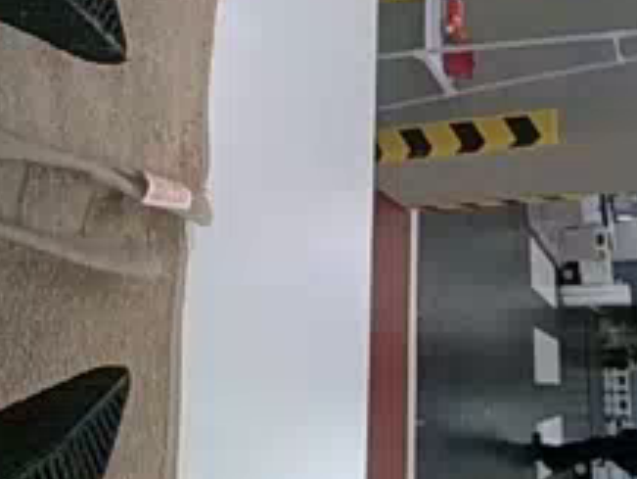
lens-to-pixel 444,60 distance ... 6.6 feet
lens-to-pixel 617,77 distance ... 6.4 feet
lens-to-pixel 45,101 distance ... 0.8 feet
lens-to-pixel 523,268 distance ... 20.0 feet
lens-to-pixel 145,151 distance ... 0.9 feet
